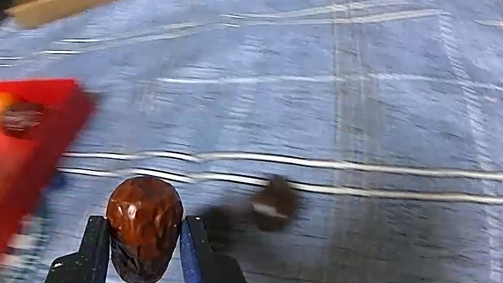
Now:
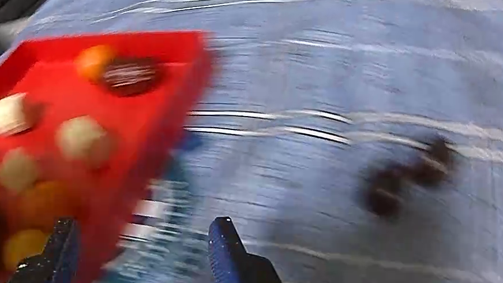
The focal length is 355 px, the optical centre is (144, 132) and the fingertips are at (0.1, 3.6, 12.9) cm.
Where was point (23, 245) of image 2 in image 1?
out of view
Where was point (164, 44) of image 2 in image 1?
[46, 91]
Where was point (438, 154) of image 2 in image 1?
[276, 194]
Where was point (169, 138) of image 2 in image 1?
[42, 178]
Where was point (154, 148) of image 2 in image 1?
[29, 188]
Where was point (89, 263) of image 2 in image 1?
out of view
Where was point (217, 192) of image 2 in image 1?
[69, 229]
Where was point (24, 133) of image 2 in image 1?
out of view
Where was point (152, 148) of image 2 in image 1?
[27, 188]
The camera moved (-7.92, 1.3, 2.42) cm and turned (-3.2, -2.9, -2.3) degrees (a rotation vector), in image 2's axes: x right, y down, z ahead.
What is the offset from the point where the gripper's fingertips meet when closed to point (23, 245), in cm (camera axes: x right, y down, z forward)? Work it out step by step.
Match in image 1: out of view, so can't triangulate
Depth by eye ≈ 18.8 cm
Right of the camera ≈ -6.9 cm
Down from the camera ≈ 6.4 cm
From the fingertips = (right, down, depth) - fingertips = (-6.9, 6.4, 18.8) - (0.1, 3.6, 12.9) = (-7.0, 2.8, 5.9) cm
Between the fingers? no
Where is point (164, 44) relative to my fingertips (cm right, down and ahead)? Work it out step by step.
Match in image 1: (46, 91)
Lens distortion: small
With the camera's turn undone = (46, 91) rotated by (3.2, 2.9, 2.3) degrees = (66, 68)
Parallax in x = 66 - 164 = -98 px
Pixels from centre = 66 - 144 = -78 px
Depth = (focal length · move right - pixels from centre · move ahead) / parallax = (355 · (-7.92) - (-78) · 2.42) / (-98) = (-2811.6 - (-188.76)) / (-98) = -2622.84 / (-98) = 26.8 cm
Right of the camera ≈ 1.5 cm
Down from the camera ≈ -6.8 cm
From the fingertips = (right, down, depth) - fingertips = (1.5, -6.8, 26.8) - (0.1, 3.6, 12.9) = (1.4, -10.4, 13.9) cm
Between the fingers? no
